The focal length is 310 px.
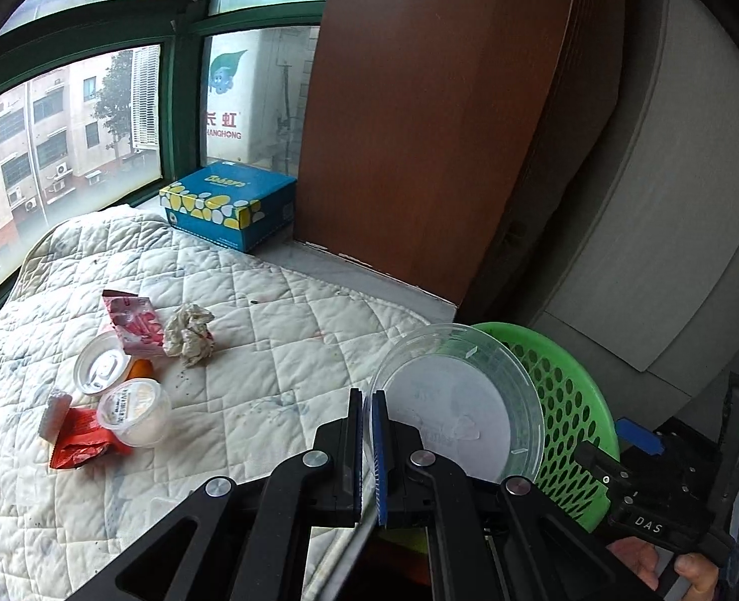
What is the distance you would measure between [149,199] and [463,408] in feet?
2.605

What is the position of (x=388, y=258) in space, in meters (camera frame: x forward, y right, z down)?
(0.466, 0.029, -0.063)

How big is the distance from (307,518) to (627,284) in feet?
2.357

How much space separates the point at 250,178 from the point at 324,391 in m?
0.402

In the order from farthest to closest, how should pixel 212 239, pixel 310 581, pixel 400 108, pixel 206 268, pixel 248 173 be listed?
pixel 248 173 → pixel 212 239 → pixel 206 268 → pixel 400 108 → pixel 310 581

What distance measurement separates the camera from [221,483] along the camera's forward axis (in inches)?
2.42

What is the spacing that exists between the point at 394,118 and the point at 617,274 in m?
0.539

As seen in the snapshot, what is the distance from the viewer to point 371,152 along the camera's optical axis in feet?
1.238

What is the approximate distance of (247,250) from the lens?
1.517 ft

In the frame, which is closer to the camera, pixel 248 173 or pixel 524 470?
pixel 524 470

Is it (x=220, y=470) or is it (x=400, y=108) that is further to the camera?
(x=400, y=108)

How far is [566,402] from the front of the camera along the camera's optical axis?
1.128 feet

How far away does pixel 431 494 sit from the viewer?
66mm

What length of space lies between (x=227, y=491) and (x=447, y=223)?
39.1cm

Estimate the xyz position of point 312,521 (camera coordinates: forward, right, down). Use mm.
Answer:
(62, -14, 55)

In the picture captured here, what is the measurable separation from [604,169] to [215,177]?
0.759 meters

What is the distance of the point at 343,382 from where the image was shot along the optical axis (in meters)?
0.321

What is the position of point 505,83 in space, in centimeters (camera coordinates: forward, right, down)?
(25.9, 15.2, -24.6)

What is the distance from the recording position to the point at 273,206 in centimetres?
47.5

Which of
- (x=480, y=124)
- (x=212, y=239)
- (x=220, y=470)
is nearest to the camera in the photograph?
(x=220, y=470)

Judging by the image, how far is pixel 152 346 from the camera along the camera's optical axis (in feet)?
0.899

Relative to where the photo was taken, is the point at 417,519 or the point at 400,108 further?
the point at 400,108

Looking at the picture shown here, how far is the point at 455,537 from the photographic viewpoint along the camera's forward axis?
0.048m
